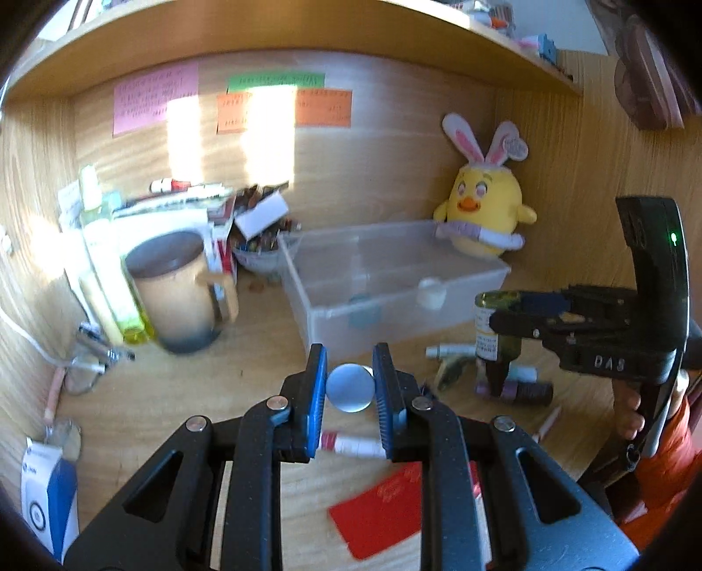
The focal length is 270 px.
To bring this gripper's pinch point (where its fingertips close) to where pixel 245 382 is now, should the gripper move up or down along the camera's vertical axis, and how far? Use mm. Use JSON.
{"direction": "down", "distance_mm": 61}

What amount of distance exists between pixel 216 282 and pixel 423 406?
209mm

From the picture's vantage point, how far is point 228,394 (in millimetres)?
220

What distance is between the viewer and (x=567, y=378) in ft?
0.765

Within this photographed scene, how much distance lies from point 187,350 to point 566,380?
1.430 ft

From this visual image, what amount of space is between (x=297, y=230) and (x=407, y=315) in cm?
21.2

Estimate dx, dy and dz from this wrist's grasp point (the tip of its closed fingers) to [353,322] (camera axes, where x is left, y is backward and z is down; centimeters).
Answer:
(-0.2, -10.4, -0.1)

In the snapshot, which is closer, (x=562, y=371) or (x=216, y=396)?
(x=216, y=396)

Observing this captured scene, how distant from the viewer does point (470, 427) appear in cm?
6.6

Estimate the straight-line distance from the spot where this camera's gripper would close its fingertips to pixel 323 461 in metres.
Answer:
0.116

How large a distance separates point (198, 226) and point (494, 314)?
29.5 centimetres

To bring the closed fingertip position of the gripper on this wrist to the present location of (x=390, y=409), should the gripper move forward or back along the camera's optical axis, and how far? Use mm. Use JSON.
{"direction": "back", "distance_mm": 55}

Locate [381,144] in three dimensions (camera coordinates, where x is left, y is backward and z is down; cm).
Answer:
(-5.2, -41.6, -23.9)

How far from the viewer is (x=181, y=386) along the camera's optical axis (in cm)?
21.7

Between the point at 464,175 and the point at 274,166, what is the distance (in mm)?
328

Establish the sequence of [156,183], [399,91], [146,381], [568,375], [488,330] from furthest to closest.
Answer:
[399,91] > [156,183] > [568,375] > [146,381] > [488,330]

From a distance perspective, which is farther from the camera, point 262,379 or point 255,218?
point 255,218

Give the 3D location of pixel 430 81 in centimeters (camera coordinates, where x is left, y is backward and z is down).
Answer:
(-14.2, -36.9, -36.2)

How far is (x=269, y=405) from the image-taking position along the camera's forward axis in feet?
0.243

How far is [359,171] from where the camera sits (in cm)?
43.2

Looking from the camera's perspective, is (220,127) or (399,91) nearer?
(220,127)

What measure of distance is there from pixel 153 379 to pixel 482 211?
0.516m

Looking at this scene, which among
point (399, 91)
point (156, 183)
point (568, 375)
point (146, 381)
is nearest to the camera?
point (146, 381)

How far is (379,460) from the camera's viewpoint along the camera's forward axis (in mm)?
179

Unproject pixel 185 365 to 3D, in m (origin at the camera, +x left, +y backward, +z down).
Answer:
(0.177, -0.239, 0.087)

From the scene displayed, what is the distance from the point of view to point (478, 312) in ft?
0.617

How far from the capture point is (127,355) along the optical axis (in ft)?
0.749
